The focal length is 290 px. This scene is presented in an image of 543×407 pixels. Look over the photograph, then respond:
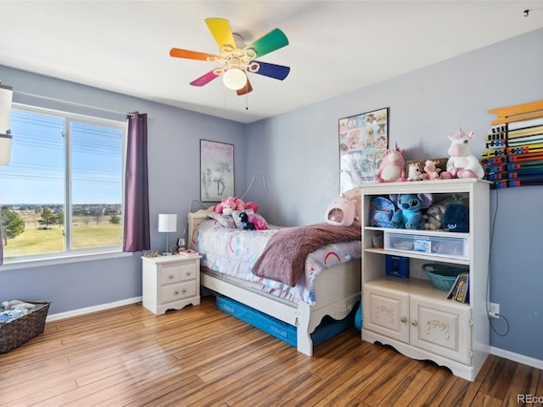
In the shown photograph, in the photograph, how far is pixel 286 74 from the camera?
209 cm

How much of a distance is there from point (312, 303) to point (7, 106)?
2.80 m

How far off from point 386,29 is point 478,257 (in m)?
1.77

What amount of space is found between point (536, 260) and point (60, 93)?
4516 mm

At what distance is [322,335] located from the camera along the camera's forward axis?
244 cm

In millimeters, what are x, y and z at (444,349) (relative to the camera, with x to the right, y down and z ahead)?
(1228, 1036, 2021)

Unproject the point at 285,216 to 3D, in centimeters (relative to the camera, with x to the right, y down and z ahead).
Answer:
(20, 18, 408)

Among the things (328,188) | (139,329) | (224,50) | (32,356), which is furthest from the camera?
(328,188)

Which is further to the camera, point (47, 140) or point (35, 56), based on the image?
point (47, 140)

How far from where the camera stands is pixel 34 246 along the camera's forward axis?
2.93 m

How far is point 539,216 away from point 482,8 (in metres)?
1.50

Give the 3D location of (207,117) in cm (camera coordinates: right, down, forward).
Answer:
(-92, -126, 415)

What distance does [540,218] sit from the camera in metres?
2.07

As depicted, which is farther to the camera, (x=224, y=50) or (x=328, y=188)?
(x=328, y=188)

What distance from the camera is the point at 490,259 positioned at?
2.27m

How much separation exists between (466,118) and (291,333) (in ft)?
7.73

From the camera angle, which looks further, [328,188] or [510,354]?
[328,188]

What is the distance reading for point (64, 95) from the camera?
3003 mm

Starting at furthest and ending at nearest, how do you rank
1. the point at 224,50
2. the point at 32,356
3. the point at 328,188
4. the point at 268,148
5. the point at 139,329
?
the point at 268,148 → the point at 328,188 → the point at 139,329 → the point at 32,356 → the point at 224,50

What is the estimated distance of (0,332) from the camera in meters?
2.27

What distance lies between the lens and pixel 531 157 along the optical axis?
82.1 inches

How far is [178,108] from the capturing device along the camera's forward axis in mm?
3845

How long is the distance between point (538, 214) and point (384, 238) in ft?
3.52
